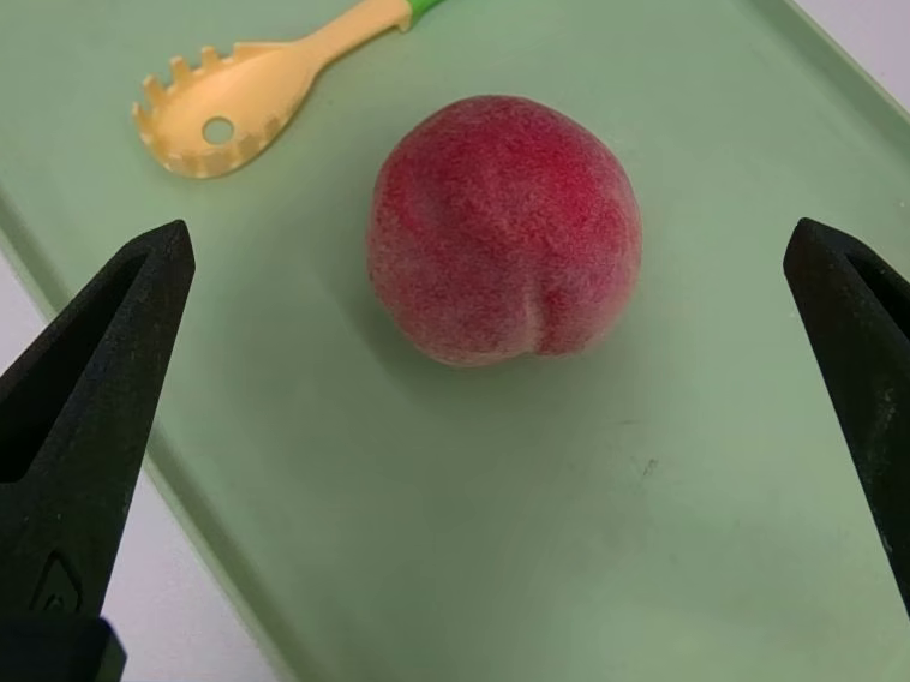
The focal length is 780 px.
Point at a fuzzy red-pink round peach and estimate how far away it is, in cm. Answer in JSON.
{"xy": [506, 227], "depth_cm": 17.2}
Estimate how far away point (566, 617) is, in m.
0.21
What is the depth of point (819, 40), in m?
0.28
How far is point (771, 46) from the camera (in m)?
0.29
